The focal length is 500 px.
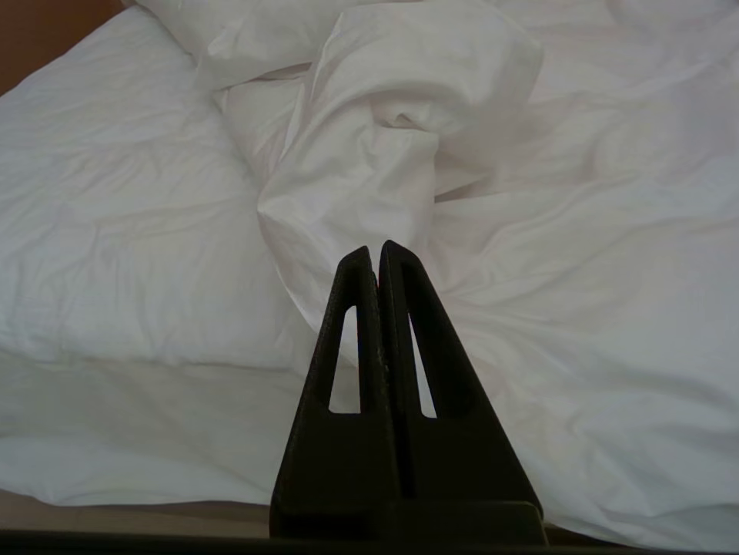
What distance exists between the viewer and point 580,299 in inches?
15.37

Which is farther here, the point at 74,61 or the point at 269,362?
the point at 74,61

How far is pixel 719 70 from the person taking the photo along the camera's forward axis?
2.259ft

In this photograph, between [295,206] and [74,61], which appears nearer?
[295,206]

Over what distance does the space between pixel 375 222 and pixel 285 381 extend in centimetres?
21.5

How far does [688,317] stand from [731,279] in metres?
0.052

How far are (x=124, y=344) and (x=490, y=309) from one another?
12.98 inches

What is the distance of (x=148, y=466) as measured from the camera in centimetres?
56.7

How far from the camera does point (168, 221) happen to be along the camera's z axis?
533mm

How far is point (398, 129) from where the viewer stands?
1.165 feet

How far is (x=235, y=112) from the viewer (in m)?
0.638

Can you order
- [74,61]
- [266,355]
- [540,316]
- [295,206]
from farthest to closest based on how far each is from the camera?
[74,61], [266,355], [540,316], [295,206]

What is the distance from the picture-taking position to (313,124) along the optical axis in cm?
32.5

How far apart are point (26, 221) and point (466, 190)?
482 mm

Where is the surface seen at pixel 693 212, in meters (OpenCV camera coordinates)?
(0.287, -0.058, 0.469)

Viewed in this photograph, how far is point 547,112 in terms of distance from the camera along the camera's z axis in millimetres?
619

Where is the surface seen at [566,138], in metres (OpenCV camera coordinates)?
(0.216, -0.153, 0.571)

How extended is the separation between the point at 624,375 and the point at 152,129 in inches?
25.69

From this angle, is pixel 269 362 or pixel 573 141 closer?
pixel 269 362

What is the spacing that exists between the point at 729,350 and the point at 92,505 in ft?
2.173

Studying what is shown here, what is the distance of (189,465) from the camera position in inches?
21.78

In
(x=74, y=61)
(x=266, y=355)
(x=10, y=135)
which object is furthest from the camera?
(x=74, y=61)

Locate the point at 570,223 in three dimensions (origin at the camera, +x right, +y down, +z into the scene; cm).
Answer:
(18.2, -4.9, 47.3)
